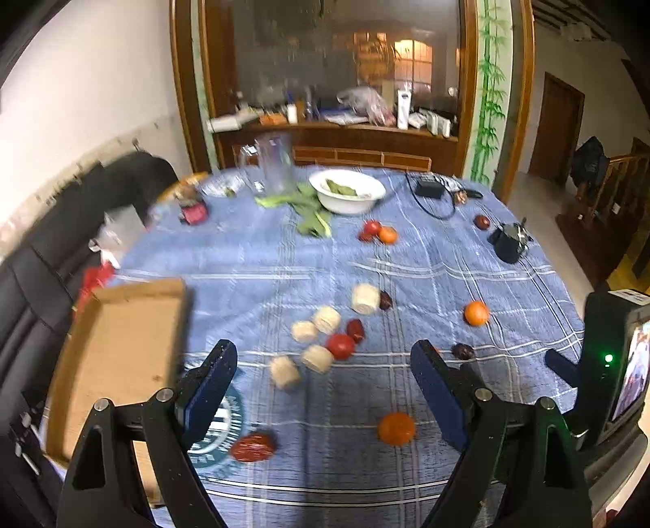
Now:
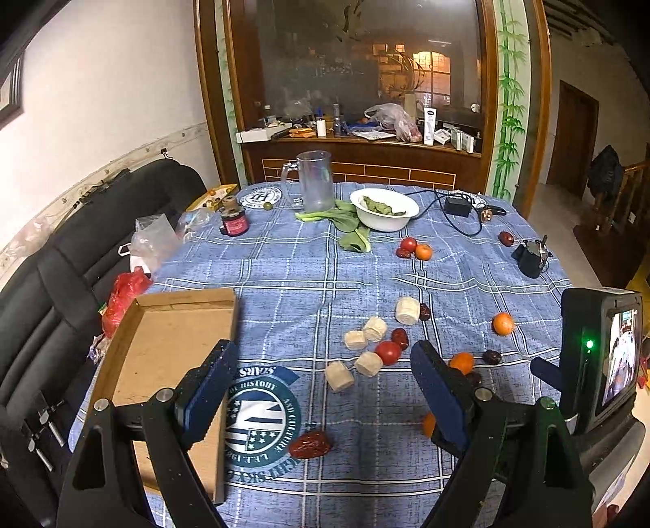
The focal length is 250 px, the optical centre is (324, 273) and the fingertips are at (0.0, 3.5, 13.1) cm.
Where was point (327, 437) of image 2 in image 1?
[271, 439]
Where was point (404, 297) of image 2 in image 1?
[361, 284]
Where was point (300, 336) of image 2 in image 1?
[248, 328]
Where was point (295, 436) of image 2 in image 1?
[238, 436]
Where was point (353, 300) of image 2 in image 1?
[305, 288]
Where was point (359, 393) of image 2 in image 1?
[307, 392]
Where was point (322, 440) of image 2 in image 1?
[265, 442]
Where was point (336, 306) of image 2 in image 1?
[287, 295]
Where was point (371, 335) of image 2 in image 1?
[323, 326]
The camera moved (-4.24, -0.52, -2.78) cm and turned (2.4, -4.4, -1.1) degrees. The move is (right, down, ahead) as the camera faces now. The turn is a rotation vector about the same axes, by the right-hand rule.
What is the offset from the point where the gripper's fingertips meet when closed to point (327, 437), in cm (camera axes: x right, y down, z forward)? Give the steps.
Same point in image 1: (271, 439)
Lens distortion: too large to triangulate
Depth by eye ≈ 21.6 cm
Right of the camera ≈ 0.4 cm
Down from the camera ≈ 16.7 cm
Offset = (right, down, depth) - fingertips = (0.4, 16.7, 21.6) - (0.0, 3.5, 13.1) = (0.4, 13.2, 8.5) cm
If I closed now, would that point be between the fingertips? no
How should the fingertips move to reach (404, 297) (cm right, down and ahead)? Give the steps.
Same point in image 1: (361, 284)
Lens distortion: too large to triangulate
Depth by eye ≈ 34.2 cm
Right of the camera ≈ 11.3 cm
Down from the camera ≈ 3.4 cm
Offset = (right, down, depth) - fingertips = (11.3, 3.4, 34.2) - (0.0, 3.5, 13.1) = (11.3, -0.1, 21.1) cm
If I closed now, would that point be between the fingertips? no
